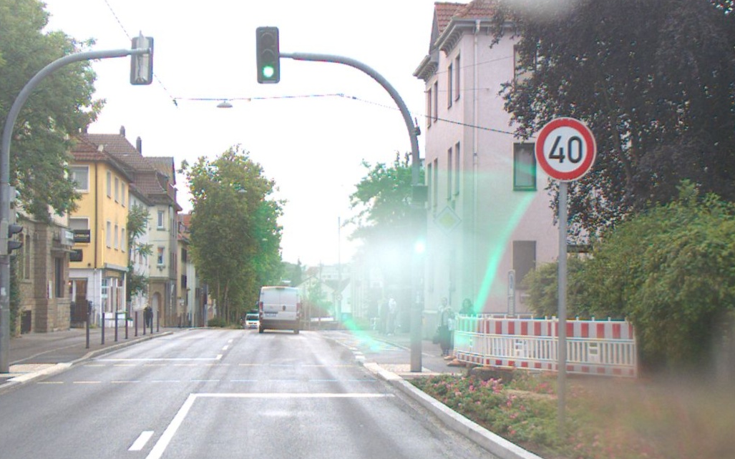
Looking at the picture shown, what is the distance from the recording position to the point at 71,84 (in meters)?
36.5

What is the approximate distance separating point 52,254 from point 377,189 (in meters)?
23.5

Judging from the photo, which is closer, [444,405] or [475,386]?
[444,405]

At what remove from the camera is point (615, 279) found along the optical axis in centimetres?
2014

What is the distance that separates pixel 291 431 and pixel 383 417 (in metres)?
1.90

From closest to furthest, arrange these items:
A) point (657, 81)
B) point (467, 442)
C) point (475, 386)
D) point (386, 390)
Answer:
point (467, 442)
point (475, 386)
point (386, 390)
point (657, 81)

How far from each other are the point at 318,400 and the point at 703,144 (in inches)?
352

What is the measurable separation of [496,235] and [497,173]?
201 centimetres

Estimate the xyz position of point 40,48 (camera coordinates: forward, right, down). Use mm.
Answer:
(34576, -9814, -5160)

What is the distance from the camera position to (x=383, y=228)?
222 ft

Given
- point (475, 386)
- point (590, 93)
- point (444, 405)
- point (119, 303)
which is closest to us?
point (444, 405)

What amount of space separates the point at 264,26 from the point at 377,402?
9.20m

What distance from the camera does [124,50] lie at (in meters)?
22.6

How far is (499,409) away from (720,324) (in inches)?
231

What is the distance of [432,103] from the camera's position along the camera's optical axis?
47325mm

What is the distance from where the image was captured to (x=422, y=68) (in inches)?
1873

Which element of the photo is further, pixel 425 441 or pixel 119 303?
pixel 119 303

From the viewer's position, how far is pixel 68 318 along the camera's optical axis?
53.0 m

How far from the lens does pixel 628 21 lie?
71.0 ft

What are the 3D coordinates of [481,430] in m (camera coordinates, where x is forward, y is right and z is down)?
(11.98, 1.18, 1.99)

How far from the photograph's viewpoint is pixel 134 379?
20083 mm

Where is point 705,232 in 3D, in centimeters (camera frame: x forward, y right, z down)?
(1749, 504, 4)

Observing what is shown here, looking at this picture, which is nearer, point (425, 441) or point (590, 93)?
point (425, 441)
